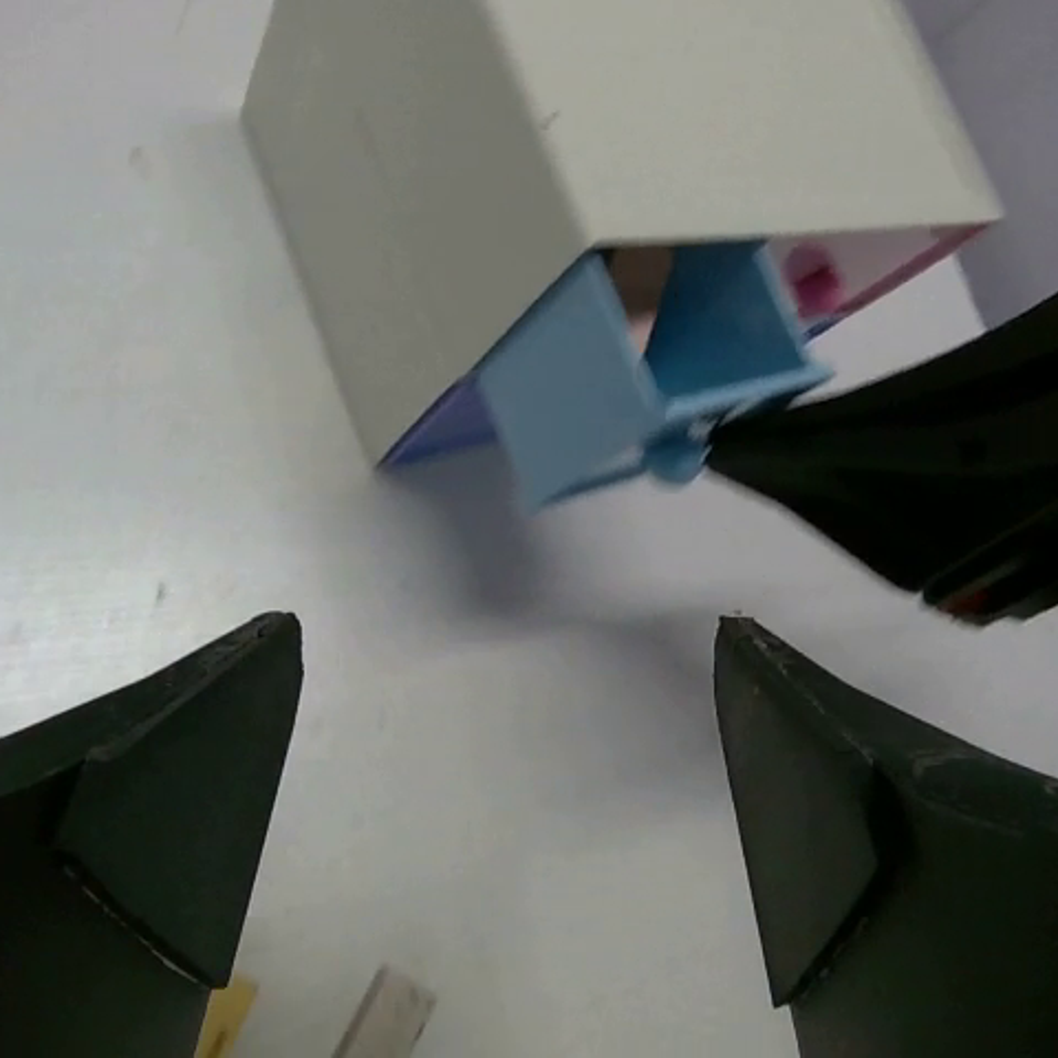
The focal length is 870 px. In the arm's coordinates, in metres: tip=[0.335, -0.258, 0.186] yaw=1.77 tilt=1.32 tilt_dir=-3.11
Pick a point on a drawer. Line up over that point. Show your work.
Drawer: pixel (607, 386)
Going straight down, the gripper lands at: (231, 756)
Error right in the picture ≈ 0.053 m
Error up in the picture ≈ 0.087 m
Picture right, in the arm's axes = (cos(yaw), sin(yaw)) = (cos(1.77), sin(1.77)) = (-0.198, 0.980)
Picture up, in the arm's axes = (-sin(yaw), cos(yaw)) = (-0.980, -0.198)
Move = error right · picture right + error up · picture up = 0.053 · (-0.198, 0.980) + 0.087 · (-0.980, -0.198) = (-0.096, 0.035) m
New position = tip + move = (0.335, -0.258) + (-0.096, 0.035) = (0.239, -0.223) m
Length of the move = √((-0.096)² + 0.035²) = 0.102 m
Already lined up (within 0.02 m)? 0.102 ≥ 0.02, so no
